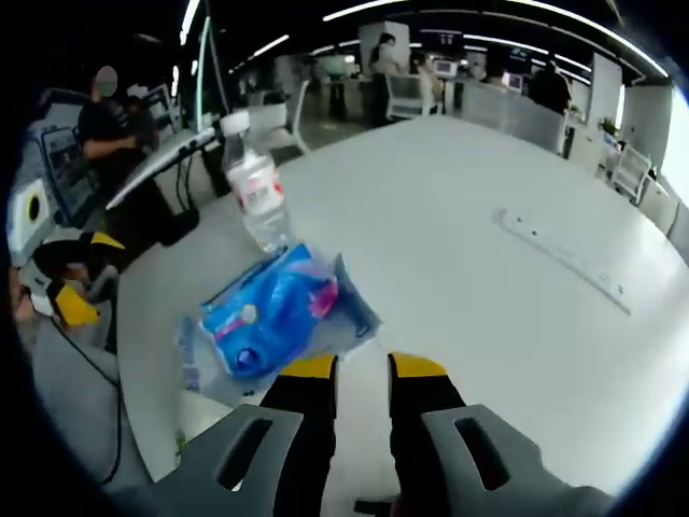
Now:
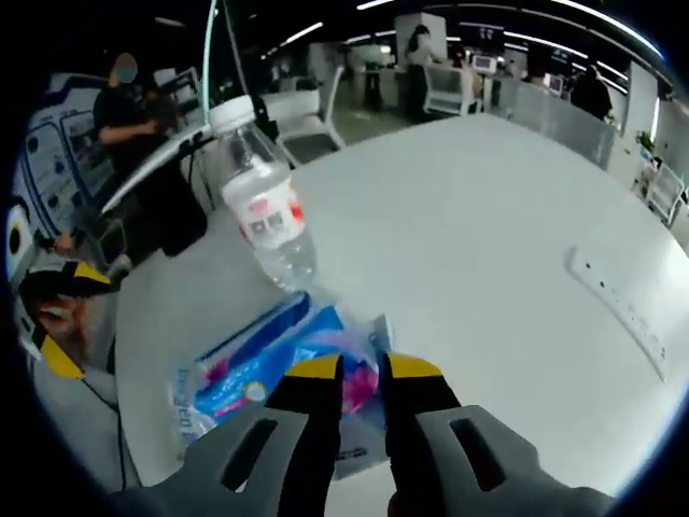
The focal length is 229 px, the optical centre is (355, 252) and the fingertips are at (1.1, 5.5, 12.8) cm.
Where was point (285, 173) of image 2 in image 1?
[270, 161]
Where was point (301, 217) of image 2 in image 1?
[281, 192]
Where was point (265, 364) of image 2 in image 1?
[257, 289]
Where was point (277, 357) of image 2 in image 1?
[265, 283]
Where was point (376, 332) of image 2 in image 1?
[337, 264]
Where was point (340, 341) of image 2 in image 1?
[311, 269]
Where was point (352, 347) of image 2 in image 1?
[319, 271]
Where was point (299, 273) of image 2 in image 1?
[278, 238]
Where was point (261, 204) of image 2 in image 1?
[253, 180]
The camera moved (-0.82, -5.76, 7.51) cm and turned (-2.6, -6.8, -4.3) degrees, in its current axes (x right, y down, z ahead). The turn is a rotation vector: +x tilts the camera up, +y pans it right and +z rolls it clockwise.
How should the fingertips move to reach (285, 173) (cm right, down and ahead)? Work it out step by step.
Same point in image 1: (270, 161)
Lens distortion: too large to triangulate
Depth by eye ≈ 15.0 cm
Right of the camera ≈ -4.9 cm
Down from the camera ≈ -5.5 cm
From the fingertips = (right, down, depth) - fingertips = (-4.9, -5.5, 15.0) - (1.1, 5.5, 12.8) = (-6.0, -11.0, 2.2) cm
If I closed now, would that point be between the fingertips? no
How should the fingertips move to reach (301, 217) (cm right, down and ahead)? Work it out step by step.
Same point in image 1: (281, 192)
Lens distortion: too large to triangulate
Depth by eye ≈ 17.9 cm
Right of the camera = (x - centre x) · depth / focal length = (301 - 355) · 17.9 / 229 = -4.2 cm
Down from the camera = (y - centre y) · depth / focal length = (217 - 252) · 17.9 / 229 = -2.7 cm
From the fingertips = (right, down, depth) - fingertips = (-4.2, -2.7, 17.9) - (1.1, 5.5, 12.8) = (-5.3, -8.2, 5.1) cm
If I closed now, would that point be between the fingertips? no
